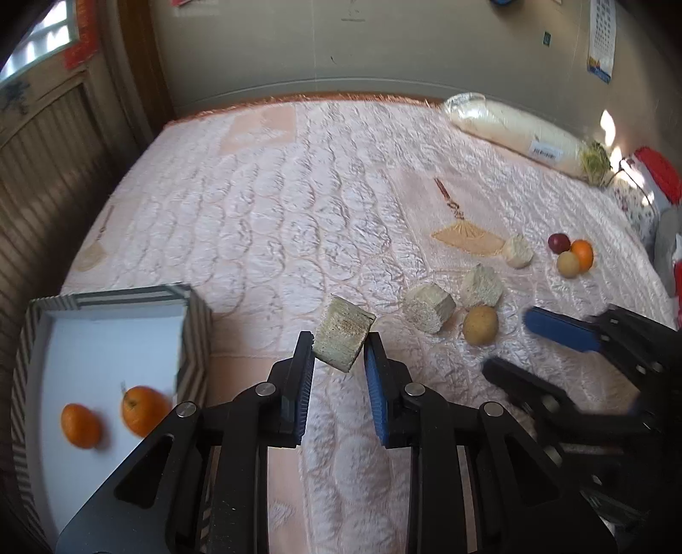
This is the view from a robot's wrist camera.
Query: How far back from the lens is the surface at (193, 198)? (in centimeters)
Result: 23.1 cm.
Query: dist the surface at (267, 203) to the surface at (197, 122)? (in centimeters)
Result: 30.5 cm.
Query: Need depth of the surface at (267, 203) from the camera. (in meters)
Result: 0.221 m.
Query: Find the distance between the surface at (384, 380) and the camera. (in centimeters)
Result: 8.5 cm.
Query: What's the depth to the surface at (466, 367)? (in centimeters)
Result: 14.3 cm.
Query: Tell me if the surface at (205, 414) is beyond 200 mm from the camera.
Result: No.
